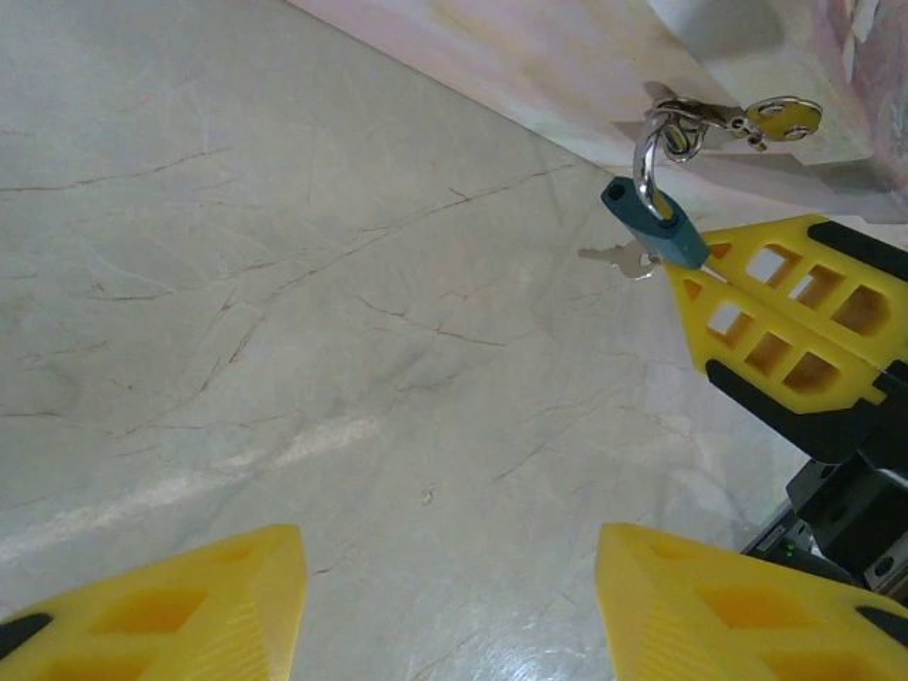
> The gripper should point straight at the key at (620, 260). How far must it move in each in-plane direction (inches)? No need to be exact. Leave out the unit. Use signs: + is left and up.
[-3, 0]
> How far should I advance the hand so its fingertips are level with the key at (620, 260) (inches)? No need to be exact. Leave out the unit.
6
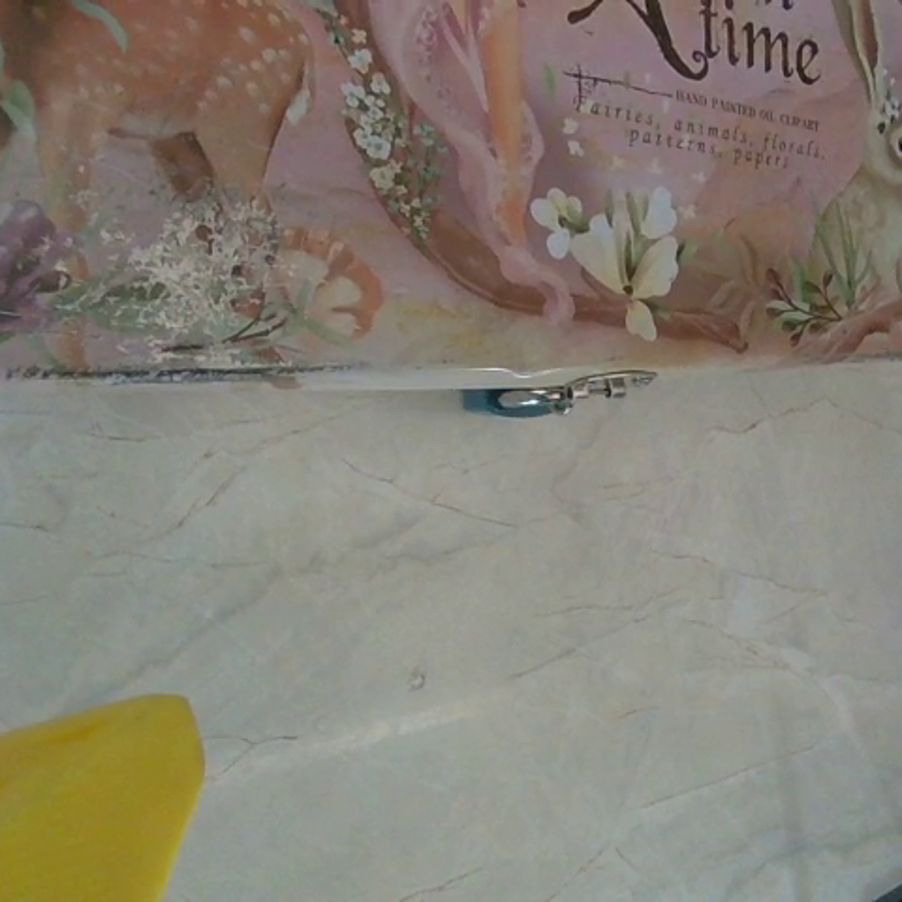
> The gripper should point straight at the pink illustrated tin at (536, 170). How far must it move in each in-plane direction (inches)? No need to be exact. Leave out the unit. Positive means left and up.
[0, 2]
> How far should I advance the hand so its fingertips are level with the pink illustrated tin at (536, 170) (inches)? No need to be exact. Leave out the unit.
3
